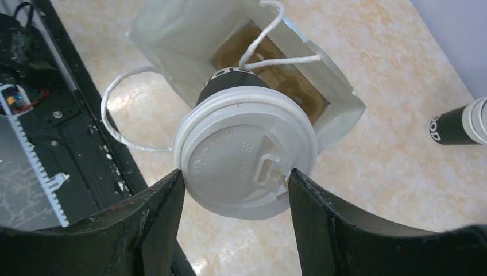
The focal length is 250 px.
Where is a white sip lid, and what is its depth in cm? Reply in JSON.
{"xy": [246, 137], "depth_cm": 13.5}
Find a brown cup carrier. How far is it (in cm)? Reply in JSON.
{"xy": [294, 81], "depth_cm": 46.9}
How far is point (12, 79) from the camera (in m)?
0.378
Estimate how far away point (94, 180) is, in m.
0.456
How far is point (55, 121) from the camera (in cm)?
45.7
